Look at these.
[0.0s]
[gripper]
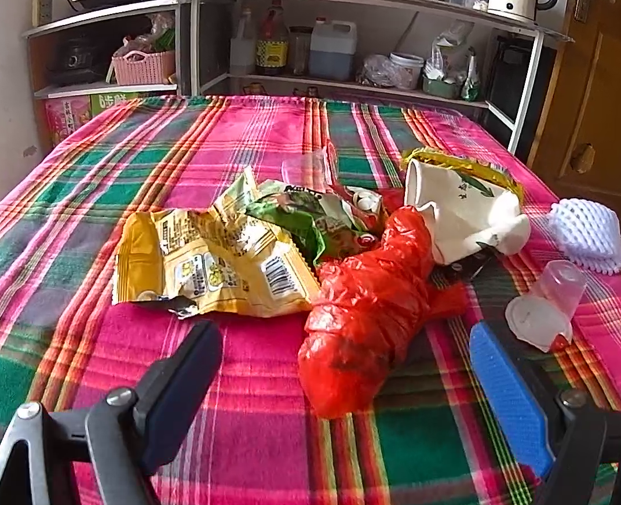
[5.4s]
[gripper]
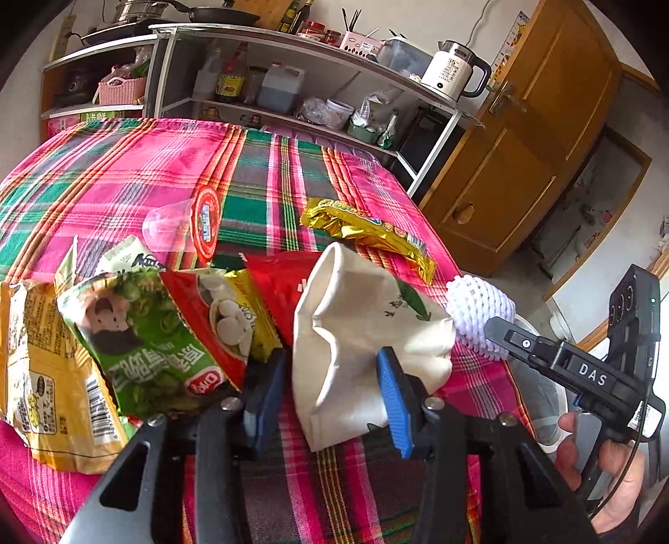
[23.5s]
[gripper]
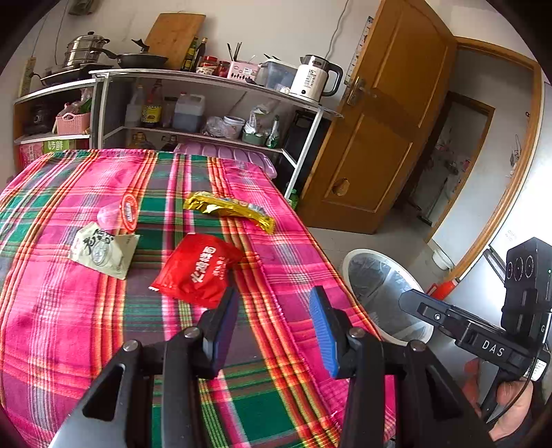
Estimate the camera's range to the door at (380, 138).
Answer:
The picture puts the door at (380, 138) at a depth of 106.6 centimetres.
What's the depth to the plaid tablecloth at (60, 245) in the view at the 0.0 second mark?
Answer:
In camera coordinates, the plaid tablecloth at (60, 245) in the view at the 0.0 second mark has a depth of 22.0 centimetres.
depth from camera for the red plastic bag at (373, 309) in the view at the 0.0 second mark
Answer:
From the lens, the red plastic bag at (373, 309) in the view at the 0.0 second mark is about 13.6 centimetres away.
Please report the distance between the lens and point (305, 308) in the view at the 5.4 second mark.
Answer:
Measured from the camera, point (305, 308) in the view at the 5.4 second mark is 11.3 centimetres away.
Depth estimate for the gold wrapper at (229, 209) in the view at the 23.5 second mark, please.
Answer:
The depth at the gold wrapper at (229, 209) in the view at the 23.5 second mark is 27.1 centimetres.
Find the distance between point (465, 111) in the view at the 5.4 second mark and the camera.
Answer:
Looking through the camera, point (465, 111) in the view at the 5.4 second mark is about 64.5 centimetres away.
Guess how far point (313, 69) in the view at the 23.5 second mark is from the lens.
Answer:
The camera sees point (313, 69) in the view at the 23.5 second mark at a depth of 70.3 centimetres.
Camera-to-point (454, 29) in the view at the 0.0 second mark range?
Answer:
The range from the camera to point (454, 29) in the view at the 0.0 second mark is 92.6 centimetres.
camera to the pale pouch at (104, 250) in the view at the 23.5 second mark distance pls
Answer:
From where the picture was taken, the pale pouch at (104, 250) in the view at the 23.5 second mark is about 16.3 centimetres away.
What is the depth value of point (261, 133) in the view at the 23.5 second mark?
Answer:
Seen from the camera, point (261, 133) in the view at the 23.5 second mark lies at a depth of 111.3 centimetres.
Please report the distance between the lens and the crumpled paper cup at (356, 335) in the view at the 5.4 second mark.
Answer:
The crumpled paper cup at (356, 335) in the view at the 5.4 second mark appears at a camera distance of 11.7 centimetres.
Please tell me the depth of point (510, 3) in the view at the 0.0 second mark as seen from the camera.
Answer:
Point (510, 3) in the view at the 0.0 second mark sits 68.2 centimetres from the camera.
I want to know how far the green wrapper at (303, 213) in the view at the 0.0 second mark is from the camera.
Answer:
By my estimate, the green wrapper at (303, 213) in the view at the 0.0 second mark is 19.5 centimetres from the camera.
